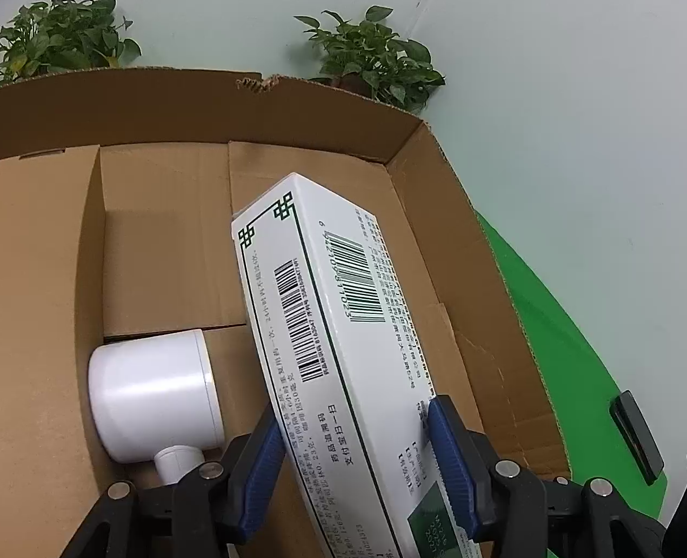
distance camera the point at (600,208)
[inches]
19.1 inches

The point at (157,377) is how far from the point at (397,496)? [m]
0.097 metres

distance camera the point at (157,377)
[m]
0.110 metres

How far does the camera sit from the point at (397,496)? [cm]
8.2 centimetres

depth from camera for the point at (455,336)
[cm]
26.9 centimetres

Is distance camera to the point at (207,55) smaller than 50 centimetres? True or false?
false

